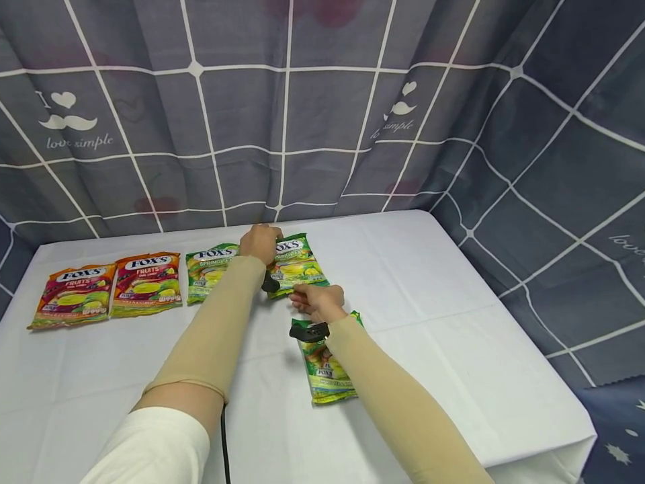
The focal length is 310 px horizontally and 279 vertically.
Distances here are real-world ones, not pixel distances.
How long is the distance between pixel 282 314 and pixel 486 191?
1.732ft

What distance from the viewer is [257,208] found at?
0.759m

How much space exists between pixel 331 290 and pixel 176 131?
43.2 centimetres

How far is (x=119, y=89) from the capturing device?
46.4 cm

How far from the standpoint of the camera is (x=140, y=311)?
1.853 feet

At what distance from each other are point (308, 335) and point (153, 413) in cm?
26.4

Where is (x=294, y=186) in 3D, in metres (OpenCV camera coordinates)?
(-0.065, -0.140, 0.699)

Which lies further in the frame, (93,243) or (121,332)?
(93,243)

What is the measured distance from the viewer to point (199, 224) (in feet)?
2.470

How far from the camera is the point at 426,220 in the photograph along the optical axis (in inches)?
35.35

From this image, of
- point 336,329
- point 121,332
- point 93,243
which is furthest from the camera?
point 93,243

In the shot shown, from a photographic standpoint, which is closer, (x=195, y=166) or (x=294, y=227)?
(x=195, y=166)

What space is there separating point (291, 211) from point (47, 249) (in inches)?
23.48

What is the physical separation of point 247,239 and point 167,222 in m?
0.248

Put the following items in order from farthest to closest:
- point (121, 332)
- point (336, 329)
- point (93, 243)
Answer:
1. point (93, 243)
2. point (121, 332)
3. point (336, 329)

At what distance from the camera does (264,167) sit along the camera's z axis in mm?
656

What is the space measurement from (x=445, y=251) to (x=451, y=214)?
0.118 m

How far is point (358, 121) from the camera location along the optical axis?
0.609 metres

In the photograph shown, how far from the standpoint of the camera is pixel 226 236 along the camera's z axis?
76.5cm

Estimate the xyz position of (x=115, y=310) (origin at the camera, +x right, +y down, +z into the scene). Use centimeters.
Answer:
(-39.8, 14.7, 55.6)

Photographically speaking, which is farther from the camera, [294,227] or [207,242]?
[294,227]

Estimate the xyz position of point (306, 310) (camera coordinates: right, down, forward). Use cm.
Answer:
(-3.3, 15.3, 63.0)

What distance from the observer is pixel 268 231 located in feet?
2.086
